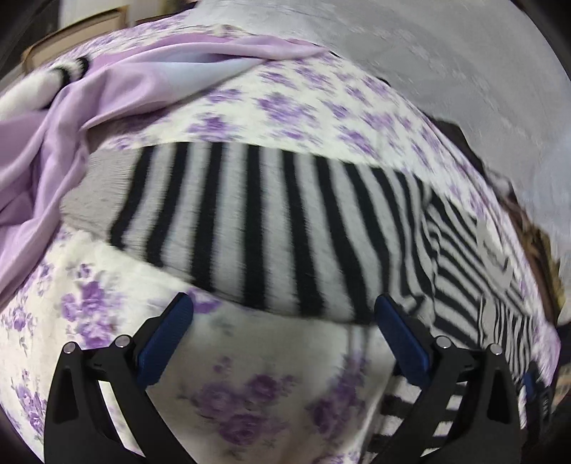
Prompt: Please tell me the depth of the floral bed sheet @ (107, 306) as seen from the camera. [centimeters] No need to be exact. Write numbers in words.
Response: nine centimetres

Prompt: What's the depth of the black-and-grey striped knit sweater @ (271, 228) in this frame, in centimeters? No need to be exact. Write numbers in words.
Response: thirteen centimetres

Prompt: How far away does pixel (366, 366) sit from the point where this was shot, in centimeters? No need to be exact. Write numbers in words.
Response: twelve centimetres

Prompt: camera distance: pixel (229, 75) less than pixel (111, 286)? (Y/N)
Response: N

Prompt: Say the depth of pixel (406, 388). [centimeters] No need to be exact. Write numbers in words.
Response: eleven centimetres

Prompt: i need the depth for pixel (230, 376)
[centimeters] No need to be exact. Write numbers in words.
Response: nine centimetres

